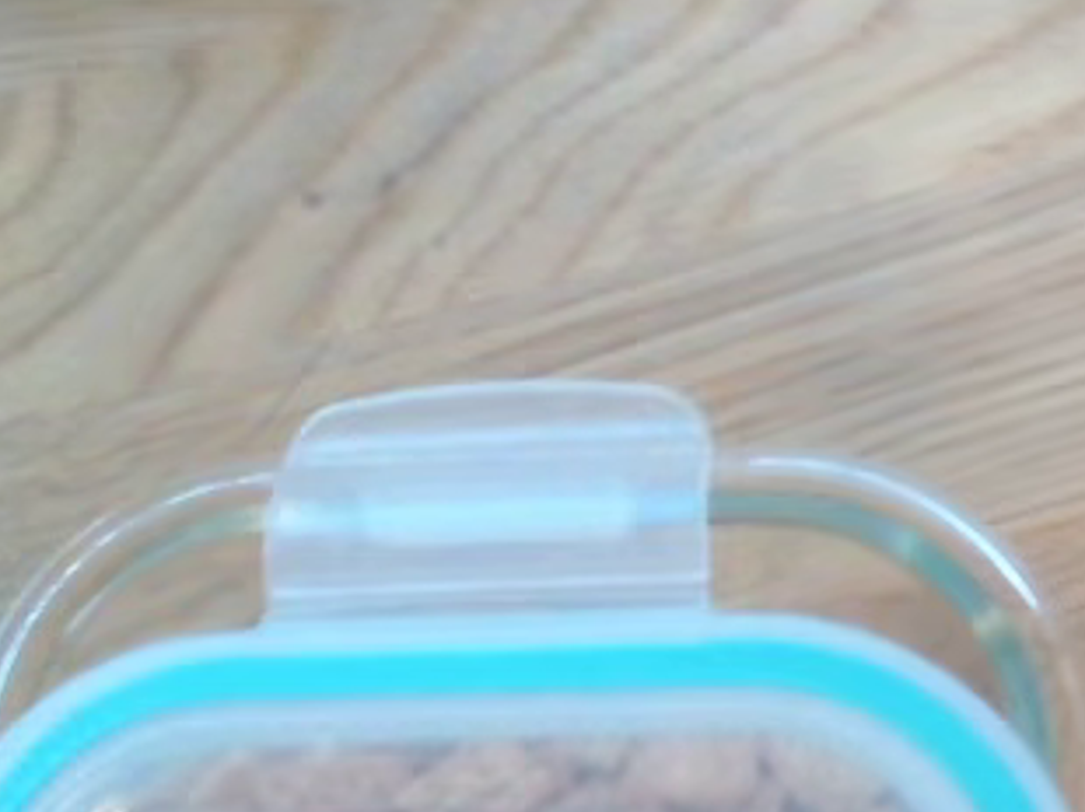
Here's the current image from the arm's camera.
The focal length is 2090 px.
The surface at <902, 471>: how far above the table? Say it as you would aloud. Zero millimetres
